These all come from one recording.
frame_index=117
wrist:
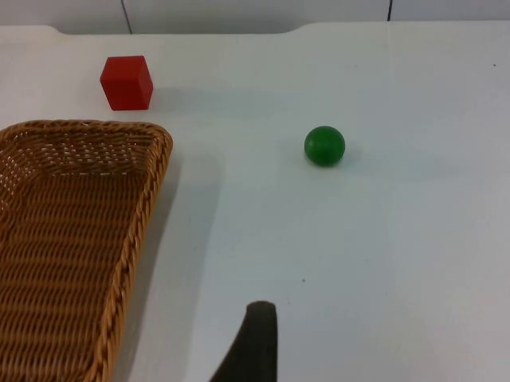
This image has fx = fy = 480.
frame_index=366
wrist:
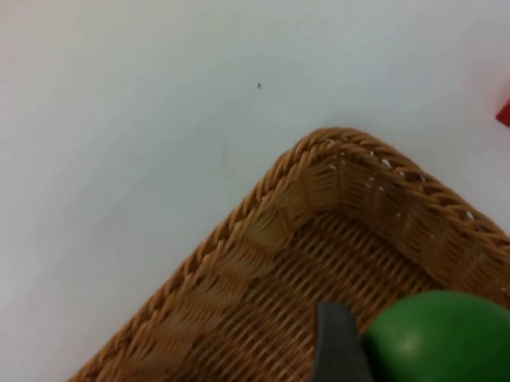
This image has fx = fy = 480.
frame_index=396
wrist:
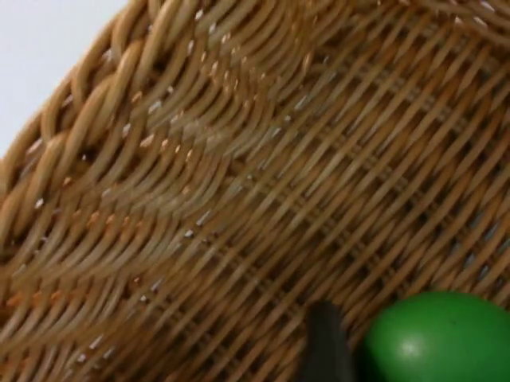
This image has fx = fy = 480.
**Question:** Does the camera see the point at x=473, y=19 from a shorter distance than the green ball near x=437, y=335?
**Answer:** no

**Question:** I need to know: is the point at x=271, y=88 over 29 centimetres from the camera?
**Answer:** no

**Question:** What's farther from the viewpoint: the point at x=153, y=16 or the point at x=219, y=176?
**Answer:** the point at x=219, y=176

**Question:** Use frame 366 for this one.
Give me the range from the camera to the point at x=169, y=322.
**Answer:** 26.8 centimetres

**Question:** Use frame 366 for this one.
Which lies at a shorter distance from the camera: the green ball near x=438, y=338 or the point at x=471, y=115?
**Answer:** the green ball near x=438, y=338

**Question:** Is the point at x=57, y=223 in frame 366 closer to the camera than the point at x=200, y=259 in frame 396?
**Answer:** no

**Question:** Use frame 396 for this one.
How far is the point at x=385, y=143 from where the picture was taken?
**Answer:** 14.8 centimetres

